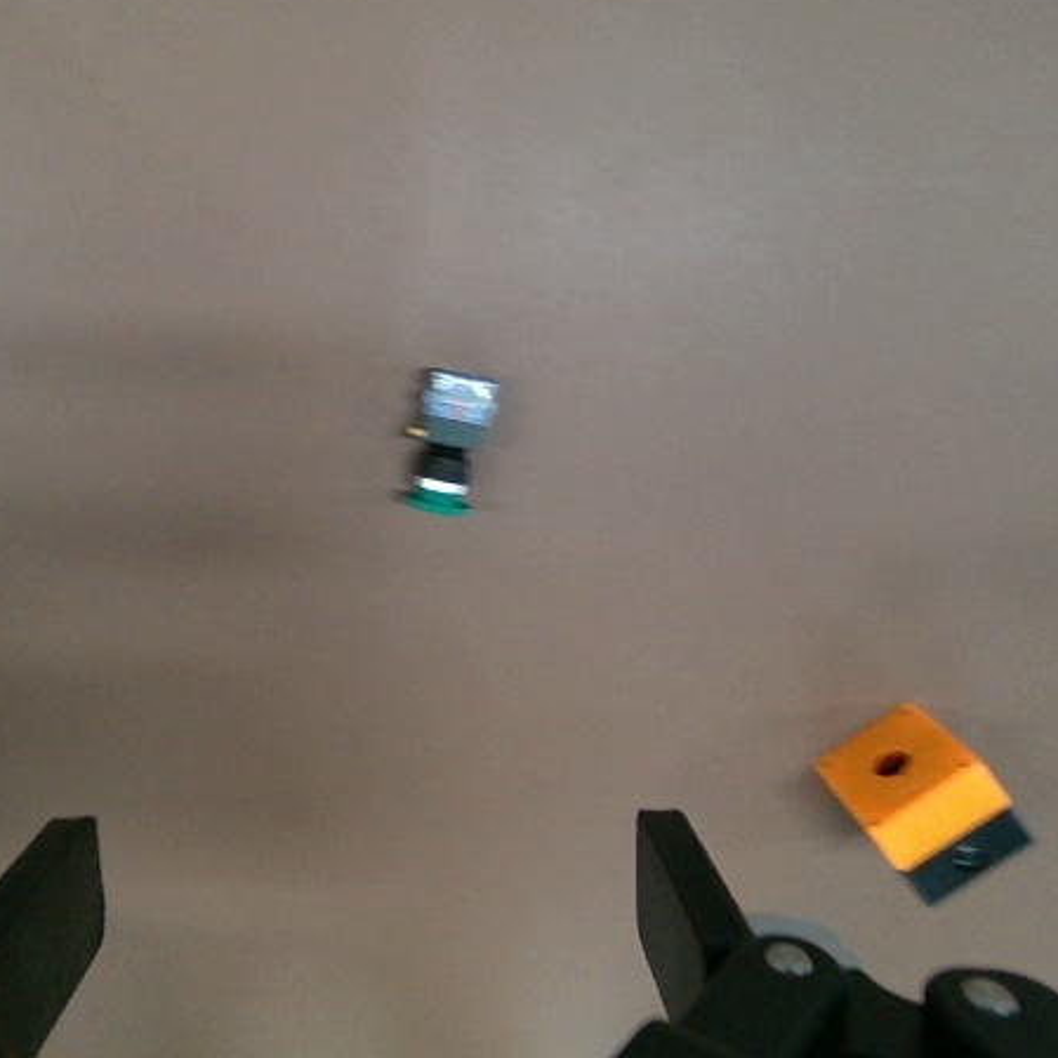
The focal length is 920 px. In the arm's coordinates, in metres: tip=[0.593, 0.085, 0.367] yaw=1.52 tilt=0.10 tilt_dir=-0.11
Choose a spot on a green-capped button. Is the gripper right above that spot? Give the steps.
Green-capped button: pixel (448, 441)
Where the gripper would land: (407, 460)
Offset right in the image ≈ 0.022 m
Offset up in the image ≈ 0.015 m
Image right, in the arm's axes = (cos(yaw), sin(yaw)) = (cos(1.52), sin(1.52)) = (0.051, 0.999)
Image up, in the arm's axes = (-sin(yaw), cos(yaw)) = (-0.999, 0.051)
Move = offset right · image right + offset up · image up = 0.022 · (0.051, 0.999) + 0.015 · (-0.999, 0.051) = (-0.014, 0.023) m
New position = tip + move = (0.593, 0.085) + (-0.014, 0.023) = (0.579, 0.108) m
Distance to move = √((-0.014)² + 0.023²) = 0.027 m
Lined up (within 0.02 m)? 0.027 ≥ 0.02, so no
